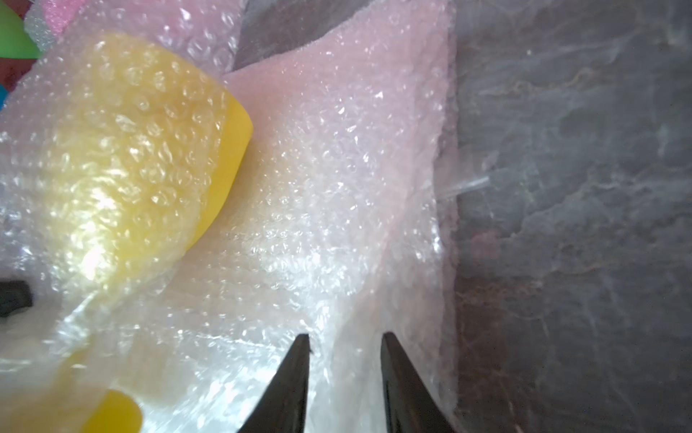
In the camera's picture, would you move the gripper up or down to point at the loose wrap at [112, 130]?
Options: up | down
up
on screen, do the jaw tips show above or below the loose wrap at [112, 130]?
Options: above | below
below
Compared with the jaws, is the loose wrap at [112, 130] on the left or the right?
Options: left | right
left
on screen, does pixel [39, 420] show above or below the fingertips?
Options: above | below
below
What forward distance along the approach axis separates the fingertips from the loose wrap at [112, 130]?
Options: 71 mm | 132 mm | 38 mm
38 mm
